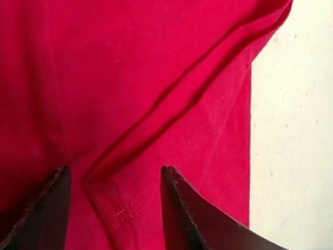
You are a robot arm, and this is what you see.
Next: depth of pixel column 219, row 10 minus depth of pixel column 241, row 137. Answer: -59 mm
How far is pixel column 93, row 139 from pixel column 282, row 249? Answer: 91 mm
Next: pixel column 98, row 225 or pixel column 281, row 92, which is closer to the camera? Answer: pixel column 98, row 225
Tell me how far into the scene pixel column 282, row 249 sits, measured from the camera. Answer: 77 mm
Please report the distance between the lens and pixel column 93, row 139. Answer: 151 mm
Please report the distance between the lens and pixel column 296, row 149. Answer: 355 mm
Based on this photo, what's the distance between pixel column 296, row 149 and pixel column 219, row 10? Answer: 208 mm
